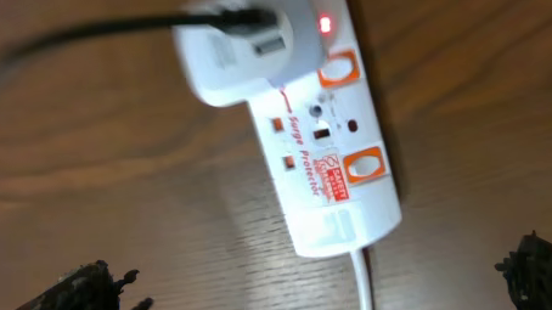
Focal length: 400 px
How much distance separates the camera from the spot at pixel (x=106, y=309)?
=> 95 millimetres
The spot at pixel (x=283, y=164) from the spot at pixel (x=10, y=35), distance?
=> 214 millimetres
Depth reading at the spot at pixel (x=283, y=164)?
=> 225 millimetres
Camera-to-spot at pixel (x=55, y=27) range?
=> 268 millimetres
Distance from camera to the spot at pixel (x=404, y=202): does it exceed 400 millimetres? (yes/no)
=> no
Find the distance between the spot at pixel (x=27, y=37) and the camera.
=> 275 millimetres
